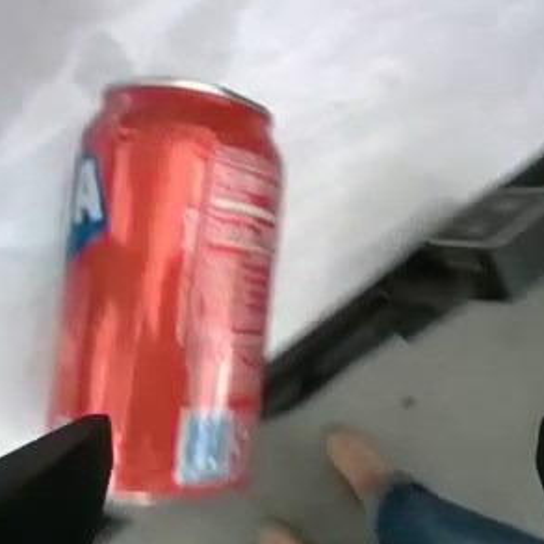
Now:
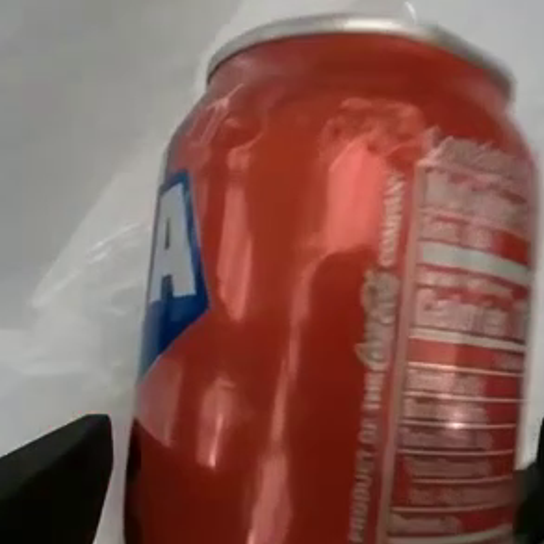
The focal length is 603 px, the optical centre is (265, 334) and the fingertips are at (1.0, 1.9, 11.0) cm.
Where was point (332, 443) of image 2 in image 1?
[167, 291]
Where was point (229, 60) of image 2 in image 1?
[118, 92]
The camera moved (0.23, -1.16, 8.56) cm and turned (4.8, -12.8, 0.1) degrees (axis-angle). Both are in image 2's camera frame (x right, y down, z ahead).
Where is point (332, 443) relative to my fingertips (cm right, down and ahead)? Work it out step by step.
In image 1: (167, 291)
Lens distortion: small
Corrected for the turn = (167, 291) rotated by (-4.8, 12.8, -0.1) degrees = (303, 342)
Parallax in y = 342 - 443 = -101 px
Pixels from centre = 342 - 334 = 8 px
Depth = (focal length * move down - pixels from centre * move ahead) / parallax = (603 * (-1.16) - 8 * 8.56) / (-101) = (-699.48 - 68.48) / (-101) = -767.96 / (-101) = 7.6 cm
Right of the camera = (x - centre x) * depth / focal length = (332 - 265) * 7.6 / 603 = 0.8 cm
Down from the camera = (y - centre y) * depth / focal length = (443 - 334) * 7.6 / 603 = 1.4 cm
Offset = (right, down, depth) - fingertips = (0.8, 1.4, 7.6) - (1.0, 1.9, 11.0) = (-0.2, -0.5, -3.4) cm
If I closed now, would that point be between the fingertips? maybe
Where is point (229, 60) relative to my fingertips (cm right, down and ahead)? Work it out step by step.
In image 1: (118, 92)
Lens distortion: small
Corrected for the turn = (118, 92) rotated by (-4.8, 12.8, -0.1) degrees = (257, 155)
Parallax in y = 155 - 60 = 95 px
Pixels from centre = 155 - 334 = -179 px
Depth = (focal length * move down - pixels from centre * move ahead) / parallax = (603 * (-1.16) - (-179) * 8.56) / 95 = (-699.48 - (-1532.24)) / 95 = 832.76 / 95 = 8.8 cm
Right of the camera = (x - centre x) * depth / focal length = (229 - 265) * 8.8 / 603 = -0.5 cm
Down from the camera = (y - centre y) * depth / focal length = (60 - 334) * 8.8 / 603 = -4.0 cm
Offset = (right, down, depth) - fingertips = (-0.5, -4.0, 8.8) - (1.0, 1.9, 11.0) = (-1.5, -5.9, -2.2) cm
If I closed now, would that point be between the fingertips? no
